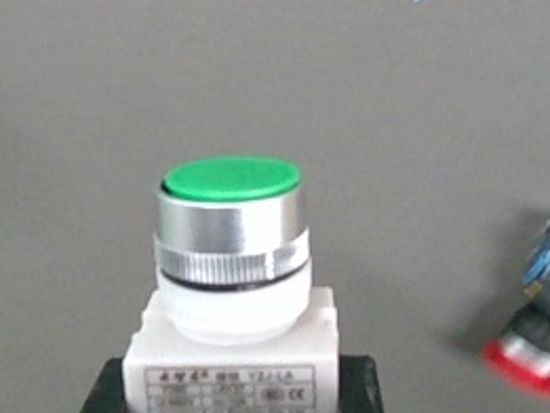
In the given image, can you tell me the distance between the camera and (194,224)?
0.449 ft

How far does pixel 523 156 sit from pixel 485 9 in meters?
0.069

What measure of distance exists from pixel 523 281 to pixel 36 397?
246 millimetres

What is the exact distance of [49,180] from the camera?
39.2 centimetres

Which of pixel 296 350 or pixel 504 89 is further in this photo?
pixel 504 89

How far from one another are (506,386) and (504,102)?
0.138 meters

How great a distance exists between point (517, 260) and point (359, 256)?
7.4 cm

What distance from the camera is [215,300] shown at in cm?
14.0

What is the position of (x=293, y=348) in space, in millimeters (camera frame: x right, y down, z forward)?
(3, 24, 143)

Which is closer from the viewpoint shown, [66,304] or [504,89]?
[504,89]

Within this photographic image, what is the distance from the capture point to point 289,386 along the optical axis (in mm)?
142

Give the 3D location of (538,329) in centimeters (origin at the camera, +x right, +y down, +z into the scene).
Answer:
(11.7, 5.4, 36.5)

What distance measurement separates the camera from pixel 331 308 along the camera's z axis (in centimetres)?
15.6

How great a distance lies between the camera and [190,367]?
0.462 ft

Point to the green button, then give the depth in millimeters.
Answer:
[230, 321], 141 millimeters

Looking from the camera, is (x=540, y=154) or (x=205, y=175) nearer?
(x=205, y=175)

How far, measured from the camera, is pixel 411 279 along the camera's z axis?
38.9 centimetres

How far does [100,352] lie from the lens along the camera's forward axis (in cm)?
41.3
